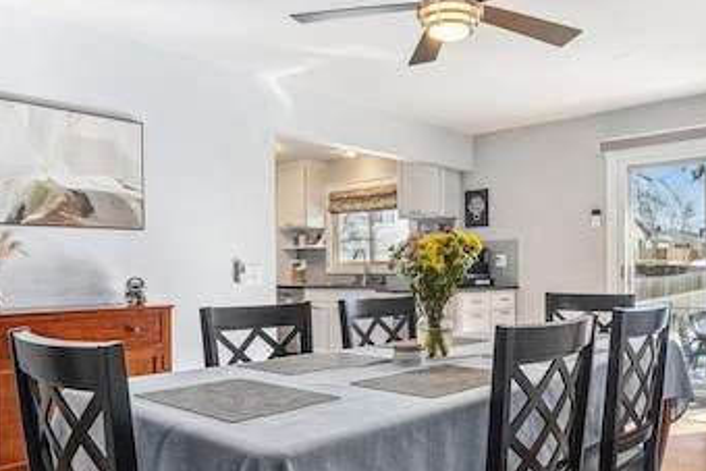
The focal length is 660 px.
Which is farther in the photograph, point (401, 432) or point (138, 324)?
point (138, 324)

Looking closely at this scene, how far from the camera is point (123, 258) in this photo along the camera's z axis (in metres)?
3.89

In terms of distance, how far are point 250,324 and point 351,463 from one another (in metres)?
1.28

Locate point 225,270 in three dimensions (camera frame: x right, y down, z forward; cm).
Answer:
(-80, 23, 434)

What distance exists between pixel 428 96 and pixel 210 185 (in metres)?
1.77

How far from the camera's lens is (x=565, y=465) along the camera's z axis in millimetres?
1732

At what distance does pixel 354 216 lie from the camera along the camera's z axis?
7.06 meters

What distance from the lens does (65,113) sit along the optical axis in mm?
3700

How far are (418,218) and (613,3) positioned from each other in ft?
11.7

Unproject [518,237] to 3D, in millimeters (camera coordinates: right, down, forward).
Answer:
(1542, 22, 5980)

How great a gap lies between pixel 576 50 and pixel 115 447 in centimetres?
351

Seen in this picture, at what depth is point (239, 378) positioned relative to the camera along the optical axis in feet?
6.65

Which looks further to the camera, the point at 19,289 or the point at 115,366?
the point at 19,289

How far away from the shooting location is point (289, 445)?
4.24ft

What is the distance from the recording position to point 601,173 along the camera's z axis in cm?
540

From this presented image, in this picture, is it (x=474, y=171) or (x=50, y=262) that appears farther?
(x=474, y=171)

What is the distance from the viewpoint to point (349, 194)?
6.99 m

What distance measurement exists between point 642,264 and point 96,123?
13.5 feet

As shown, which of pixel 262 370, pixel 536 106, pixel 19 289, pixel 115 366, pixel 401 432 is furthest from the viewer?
pixel 536 106

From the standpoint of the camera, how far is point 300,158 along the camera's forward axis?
7.21m

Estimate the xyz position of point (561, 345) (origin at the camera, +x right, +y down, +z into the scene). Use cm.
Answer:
(52, 27, 157)

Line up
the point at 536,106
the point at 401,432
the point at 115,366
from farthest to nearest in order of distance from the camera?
1. the point at 536,106
2. the point at 401,432
3. the point at 115,366

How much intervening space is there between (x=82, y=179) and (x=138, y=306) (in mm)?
747
